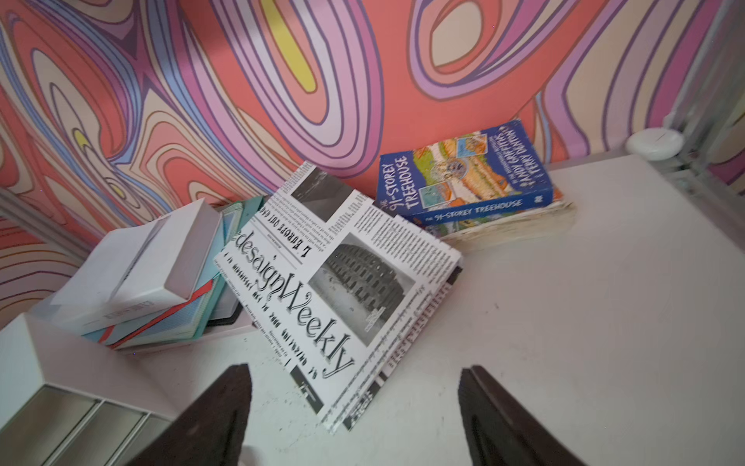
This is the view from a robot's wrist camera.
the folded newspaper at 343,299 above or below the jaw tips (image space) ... above
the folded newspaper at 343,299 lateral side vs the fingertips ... left
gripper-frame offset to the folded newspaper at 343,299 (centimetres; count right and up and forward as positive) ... -1.9, -8.6, 14.6
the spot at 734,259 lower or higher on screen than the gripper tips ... higher
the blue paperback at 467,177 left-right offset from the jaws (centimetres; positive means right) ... 13.5
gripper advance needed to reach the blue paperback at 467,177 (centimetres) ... 26.7
